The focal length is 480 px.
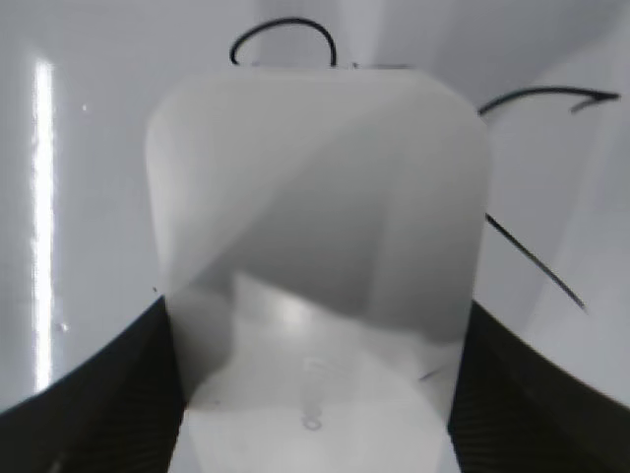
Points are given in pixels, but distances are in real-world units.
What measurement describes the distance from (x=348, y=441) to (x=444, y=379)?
0.095ft

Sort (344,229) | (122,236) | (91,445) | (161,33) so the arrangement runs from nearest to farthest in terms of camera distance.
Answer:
(91,445), (344,229), (161,33), (122,236)

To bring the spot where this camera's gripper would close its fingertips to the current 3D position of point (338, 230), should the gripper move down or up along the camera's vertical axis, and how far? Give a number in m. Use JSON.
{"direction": "up", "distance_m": 0.023}

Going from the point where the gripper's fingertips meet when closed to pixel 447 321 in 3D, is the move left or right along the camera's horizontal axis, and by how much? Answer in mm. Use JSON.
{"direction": "right", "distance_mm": 27}

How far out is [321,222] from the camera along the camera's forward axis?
0.086 m

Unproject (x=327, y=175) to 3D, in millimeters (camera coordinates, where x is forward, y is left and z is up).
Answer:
(83, -2, 7)

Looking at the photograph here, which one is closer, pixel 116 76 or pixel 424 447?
pixel 424 447

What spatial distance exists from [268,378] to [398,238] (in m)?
0.043

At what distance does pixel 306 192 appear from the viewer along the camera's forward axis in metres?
0.084

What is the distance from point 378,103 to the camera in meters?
0.080

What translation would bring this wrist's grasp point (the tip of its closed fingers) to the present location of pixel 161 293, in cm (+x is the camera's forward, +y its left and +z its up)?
(6.6, 5.9, -0.3)

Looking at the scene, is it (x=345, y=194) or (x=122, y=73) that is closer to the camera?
(x=345, y=194)

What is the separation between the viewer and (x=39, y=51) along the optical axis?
0.531 ft

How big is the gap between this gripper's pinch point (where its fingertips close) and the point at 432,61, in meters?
0.090

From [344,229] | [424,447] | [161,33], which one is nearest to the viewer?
[344,229]

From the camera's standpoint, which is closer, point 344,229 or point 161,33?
point 344,229

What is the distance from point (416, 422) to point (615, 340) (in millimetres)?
112

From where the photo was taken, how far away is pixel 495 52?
151 millimetres

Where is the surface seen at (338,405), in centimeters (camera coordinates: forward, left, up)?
(10.7, -0.5, -4.1)

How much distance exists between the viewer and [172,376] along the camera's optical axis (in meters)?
0.100

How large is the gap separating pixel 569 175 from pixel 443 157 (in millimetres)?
101

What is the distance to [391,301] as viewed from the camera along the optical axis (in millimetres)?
93

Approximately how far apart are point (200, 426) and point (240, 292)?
0.143ft

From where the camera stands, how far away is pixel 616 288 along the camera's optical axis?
0.173 metres

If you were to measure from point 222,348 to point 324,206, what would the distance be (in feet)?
0.128

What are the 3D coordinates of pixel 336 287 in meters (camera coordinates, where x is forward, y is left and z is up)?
(0.091, -0.004, -0.013)

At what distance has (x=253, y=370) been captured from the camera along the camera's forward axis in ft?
0.337
